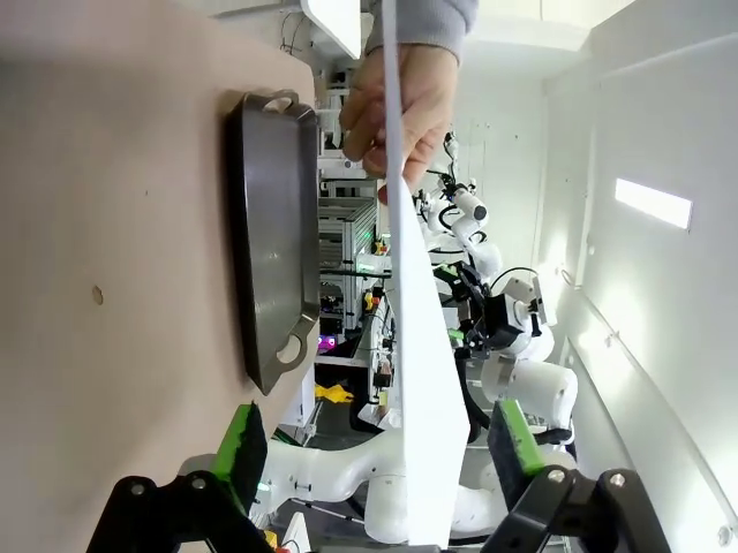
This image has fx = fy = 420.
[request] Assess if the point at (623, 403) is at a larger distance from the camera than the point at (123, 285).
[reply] yes
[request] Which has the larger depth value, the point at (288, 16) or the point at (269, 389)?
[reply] The point at (288, 16) is deeper.
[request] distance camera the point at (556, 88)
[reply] 4.26 m.
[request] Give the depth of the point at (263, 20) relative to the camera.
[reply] The depth is 2.42 m.
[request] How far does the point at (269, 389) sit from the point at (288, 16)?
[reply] Straight line: 3.21 m.
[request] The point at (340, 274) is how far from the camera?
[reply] The point at (340, 274) sits about 2.18 m away.
